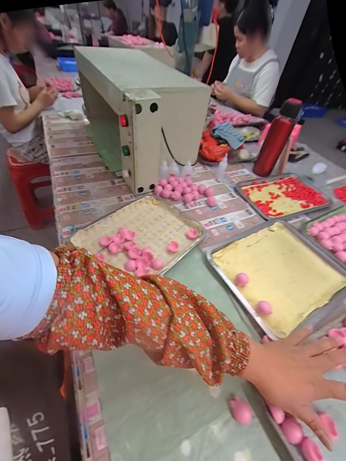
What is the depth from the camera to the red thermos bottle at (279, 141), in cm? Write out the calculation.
Edge pixels: (296, 98), (258, 175)
Real size across the view ≈ 32.1 cm
Size in pixels = √((296 − 258)² + (175 − 98)²) = 86 px
Focal length ≈ 200 px
Depth = focal length × real size / size in pixels = 200 × 32.1 / 86 = 74.7 cm
